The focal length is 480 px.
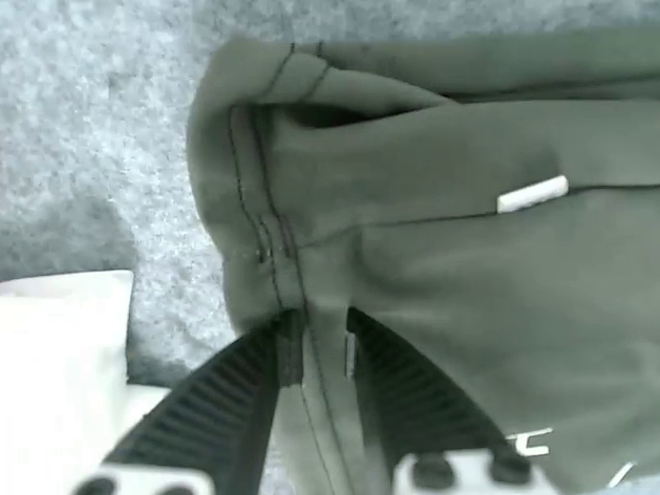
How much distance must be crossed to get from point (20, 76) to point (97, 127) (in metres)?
0.022

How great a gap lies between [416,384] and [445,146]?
2.36 inches

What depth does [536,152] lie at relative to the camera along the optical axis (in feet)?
0.404

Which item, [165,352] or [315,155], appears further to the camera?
[165,352]

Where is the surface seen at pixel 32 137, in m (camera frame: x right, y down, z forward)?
(-0.084, -0.031, 0.134)

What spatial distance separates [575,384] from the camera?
0.491 ft

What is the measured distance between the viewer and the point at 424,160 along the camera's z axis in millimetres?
124

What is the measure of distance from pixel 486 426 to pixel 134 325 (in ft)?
0.399

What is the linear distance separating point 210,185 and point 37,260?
0.070 meters

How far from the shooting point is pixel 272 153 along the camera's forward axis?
0.404ft

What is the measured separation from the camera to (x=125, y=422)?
167mm

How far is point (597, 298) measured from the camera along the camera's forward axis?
0.452 feet

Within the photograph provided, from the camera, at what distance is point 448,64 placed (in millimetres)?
125

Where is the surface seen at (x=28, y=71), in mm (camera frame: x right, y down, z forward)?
(-80, -47, 126)

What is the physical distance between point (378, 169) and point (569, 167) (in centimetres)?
4.9

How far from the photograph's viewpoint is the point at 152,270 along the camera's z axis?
154 mm

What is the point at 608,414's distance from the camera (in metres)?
0.154

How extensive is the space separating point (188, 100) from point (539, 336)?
4.81 inches

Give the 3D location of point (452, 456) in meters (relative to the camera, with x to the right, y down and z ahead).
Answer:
(0.020, 0.034, 0.078)
